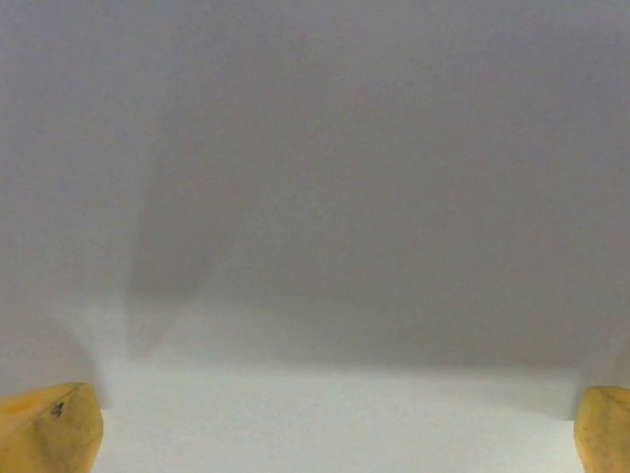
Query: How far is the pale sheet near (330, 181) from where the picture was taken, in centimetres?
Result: Maybe 8.1 centimetres.
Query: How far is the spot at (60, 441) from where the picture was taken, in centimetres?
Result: Maybe 8.5 centimetres.
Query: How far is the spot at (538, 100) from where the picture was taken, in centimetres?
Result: Maybe 7.3 centimetres.
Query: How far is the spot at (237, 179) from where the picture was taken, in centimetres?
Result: Maybe 8.1 centimetres.
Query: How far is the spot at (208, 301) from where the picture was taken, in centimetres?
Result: Maybe 9.1 centimetres.
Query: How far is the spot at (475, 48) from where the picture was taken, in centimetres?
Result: Maybe 7.1 centimetres.
